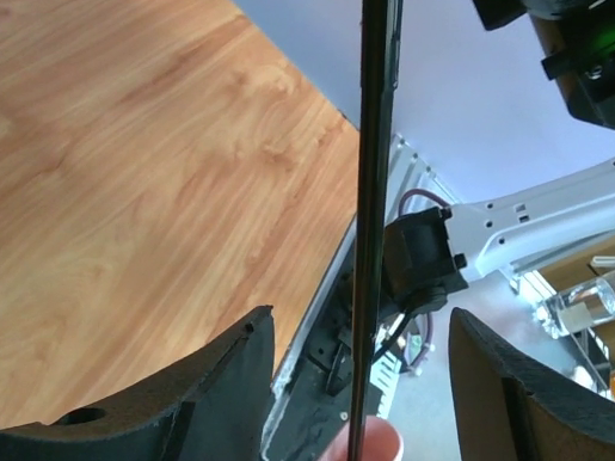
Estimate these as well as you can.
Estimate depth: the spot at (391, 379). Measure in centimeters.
54.5 cm.
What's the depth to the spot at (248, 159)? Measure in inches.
22.3 in.
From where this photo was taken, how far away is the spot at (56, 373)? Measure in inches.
14.4 in.
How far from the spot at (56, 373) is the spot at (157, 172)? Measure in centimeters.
19.7 cm.
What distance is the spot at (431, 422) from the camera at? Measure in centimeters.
55.3 cm.
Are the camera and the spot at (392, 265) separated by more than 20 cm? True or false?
True.
